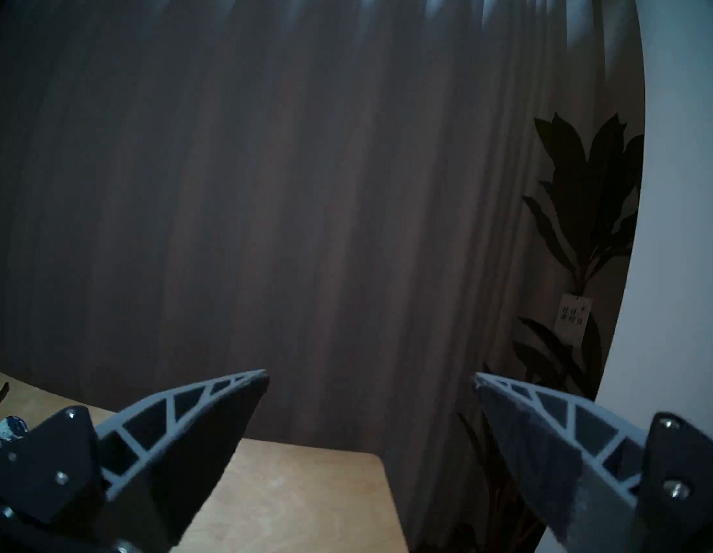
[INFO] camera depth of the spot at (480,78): 0.97 m
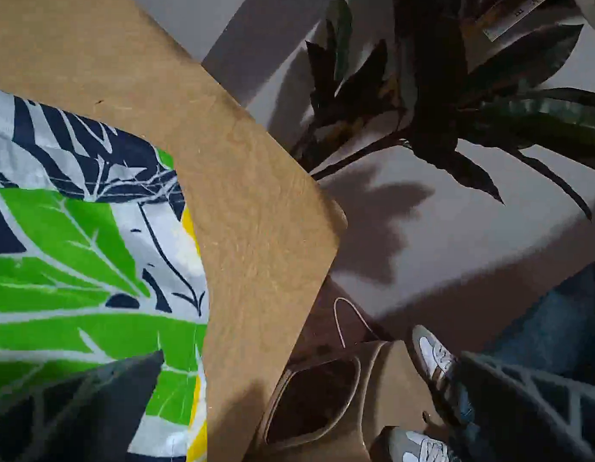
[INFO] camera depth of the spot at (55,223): 0.17 m
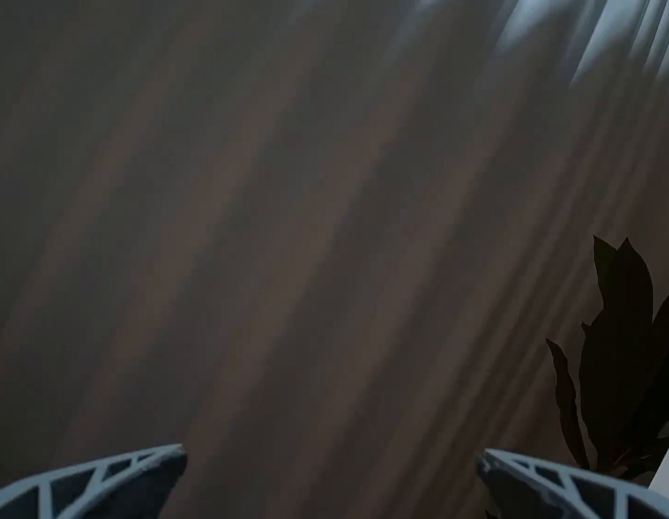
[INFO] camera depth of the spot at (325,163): 1.00 m
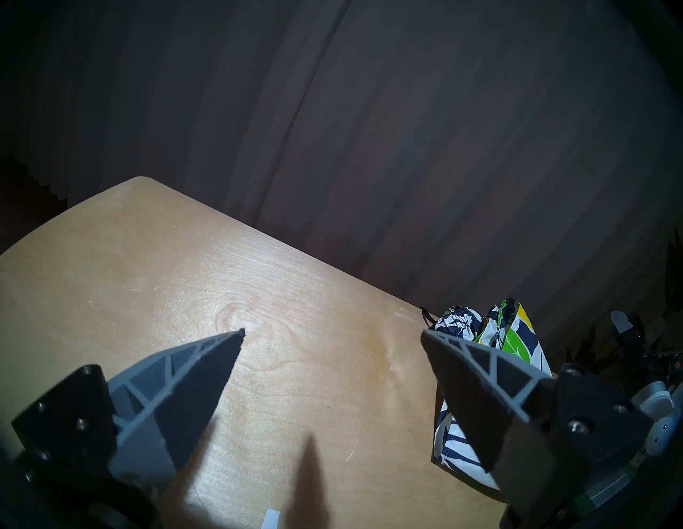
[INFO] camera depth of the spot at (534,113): 0.70 m
